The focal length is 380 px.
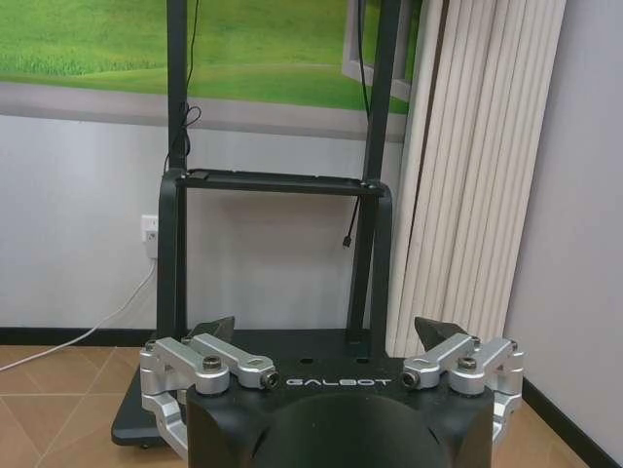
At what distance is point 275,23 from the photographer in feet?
3.34

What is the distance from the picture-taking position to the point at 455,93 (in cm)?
98.3

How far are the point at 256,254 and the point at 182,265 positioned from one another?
0.777 ft

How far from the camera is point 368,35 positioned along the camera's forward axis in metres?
1.05

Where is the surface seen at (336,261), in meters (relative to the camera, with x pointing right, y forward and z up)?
(0.091, 1.220, -0.079)

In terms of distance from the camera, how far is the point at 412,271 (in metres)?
1.10

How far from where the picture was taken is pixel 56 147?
3.401ft

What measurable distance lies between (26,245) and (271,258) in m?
0.71

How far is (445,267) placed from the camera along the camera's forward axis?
43.61 inches

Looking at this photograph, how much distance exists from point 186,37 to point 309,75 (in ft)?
1.11

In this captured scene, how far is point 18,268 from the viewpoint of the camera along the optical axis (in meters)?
1.11

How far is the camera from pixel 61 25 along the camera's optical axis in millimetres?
961

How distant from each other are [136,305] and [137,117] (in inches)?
22.17

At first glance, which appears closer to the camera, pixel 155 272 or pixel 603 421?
pixel 603 421

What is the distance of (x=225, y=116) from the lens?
3.500 feet

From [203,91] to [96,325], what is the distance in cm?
78.4

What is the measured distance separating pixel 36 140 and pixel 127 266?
417 millimetres

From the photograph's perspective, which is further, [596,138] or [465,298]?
[465,298]

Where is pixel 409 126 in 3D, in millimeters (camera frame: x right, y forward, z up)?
(278, 1041, 302)

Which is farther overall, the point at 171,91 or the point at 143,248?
the point at 143,248

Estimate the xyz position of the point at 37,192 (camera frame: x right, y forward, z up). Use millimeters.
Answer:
(-759, 1062, 124)
